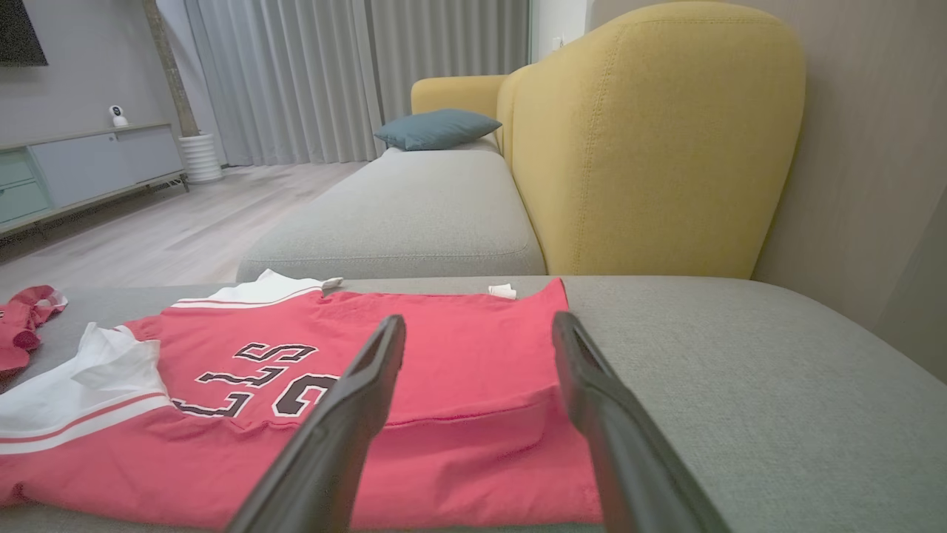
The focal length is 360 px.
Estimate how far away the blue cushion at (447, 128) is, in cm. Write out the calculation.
Actual size ≈ 53.2 cm
Edges: (383, 140), (495, 120)
Apparent size = √((495 − 383)² + (140 − 120)²) = 114 px
Depth = focal length × actual size / apparent size = 360 × 53.2 / 114 = 168.0 cm
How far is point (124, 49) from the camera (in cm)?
247.7
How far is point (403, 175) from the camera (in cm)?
103.8
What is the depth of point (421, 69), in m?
3.298
